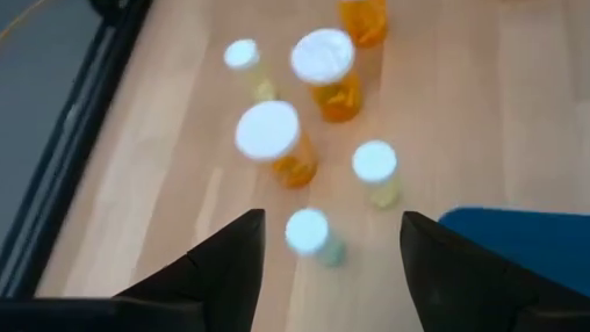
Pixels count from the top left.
farther from lens, the small pale bottle at [307, 232] or the spot at pixel [493, 196] - The spot at pixel [493, 196]
the spot at pixel [321, 63] depth (from camera) - 26 centimetres
measured distance the spot at pixel [574, 80] to the small pale bottle at [307, 232] - 23 centimetres
the spot at pixel [574, 80] depth estimate - 27 centimetres
the spot at pixel [412, 30] z-depth - 33 centimetres
shallower of the spot at pixel [345, 197] and the spot at pixel [560, 320] - The spot at pixel [560, 320]
